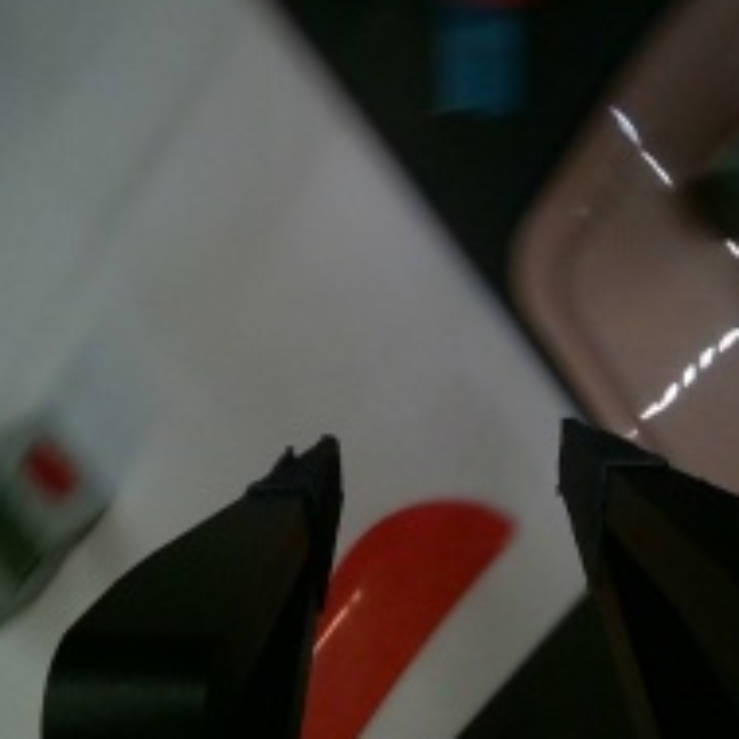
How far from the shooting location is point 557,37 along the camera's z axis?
208 millimetres

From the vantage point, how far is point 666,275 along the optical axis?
209 mm

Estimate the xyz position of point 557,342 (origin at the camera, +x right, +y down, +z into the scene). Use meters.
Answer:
(0.069, -0.007, 0.219)

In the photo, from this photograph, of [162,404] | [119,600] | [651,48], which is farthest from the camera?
[162,404]

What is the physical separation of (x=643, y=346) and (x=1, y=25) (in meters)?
0.26

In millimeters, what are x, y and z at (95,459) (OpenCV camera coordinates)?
(-113, 28, 262)

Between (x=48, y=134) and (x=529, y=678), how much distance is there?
0.813 feet

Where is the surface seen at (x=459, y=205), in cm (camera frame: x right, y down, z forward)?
(3.3, -4.5, 22.1)

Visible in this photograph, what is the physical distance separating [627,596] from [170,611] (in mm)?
82

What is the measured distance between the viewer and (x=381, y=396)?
23.5cm

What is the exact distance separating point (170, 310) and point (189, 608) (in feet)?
0.59

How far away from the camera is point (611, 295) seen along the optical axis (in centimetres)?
21.4

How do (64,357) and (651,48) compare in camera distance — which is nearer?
(651,48)

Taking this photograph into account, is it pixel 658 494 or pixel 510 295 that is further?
pixel 510 295

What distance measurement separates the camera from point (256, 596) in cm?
8.7

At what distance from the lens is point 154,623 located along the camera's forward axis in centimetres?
7.9

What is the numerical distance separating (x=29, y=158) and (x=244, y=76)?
9.2cm

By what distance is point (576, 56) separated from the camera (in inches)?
8.18

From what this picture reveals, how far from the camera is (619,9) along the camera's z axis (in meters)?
0.20

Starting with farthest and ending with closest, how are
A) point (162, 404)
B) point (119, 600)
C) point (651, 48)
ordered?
point (162, 404), point (651, 48), point (119, 600)

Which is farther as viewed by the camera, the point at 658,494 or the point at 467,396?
the point at 467,396

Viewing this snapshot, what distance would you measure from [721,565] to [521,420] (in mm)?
148

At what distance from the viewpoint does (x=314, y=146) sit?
0.23 m
